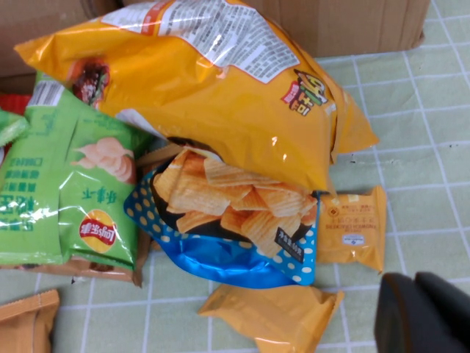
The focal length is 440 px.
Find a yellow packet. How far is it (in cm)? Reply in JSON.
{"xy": [353, 220], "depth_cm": 32.2}
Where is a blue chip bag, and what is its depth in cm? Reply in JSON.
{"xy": [214, 253], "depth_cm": 30.1}
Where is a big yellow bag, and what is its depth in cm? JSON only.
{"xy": [200, 73], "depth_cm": 28.2}
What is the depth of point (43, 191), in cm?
32.3
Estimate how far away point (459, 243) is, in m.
0.330
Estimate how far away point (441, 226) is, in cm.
33.8
